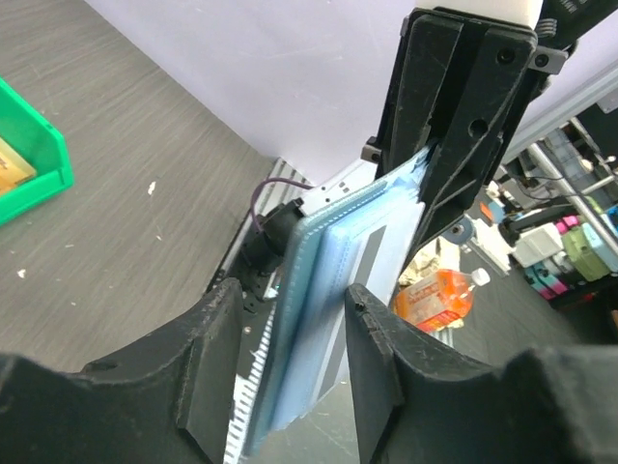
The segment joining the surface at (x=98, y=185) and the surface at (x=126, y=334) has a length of 22.0 centimeters.
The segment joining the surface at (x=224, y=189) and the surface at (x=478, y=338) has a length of 283.1 centimeters.
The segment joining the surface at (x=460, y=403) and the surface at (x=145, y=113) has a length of 76.8 centimeters.
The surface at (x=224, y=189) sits 75.2 centimeters from the camera.
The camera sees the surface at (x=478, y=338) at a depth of 306.5 centimeters.
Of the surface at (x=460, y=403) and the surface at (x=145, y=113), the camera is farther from the surface at (x=145, y=113).
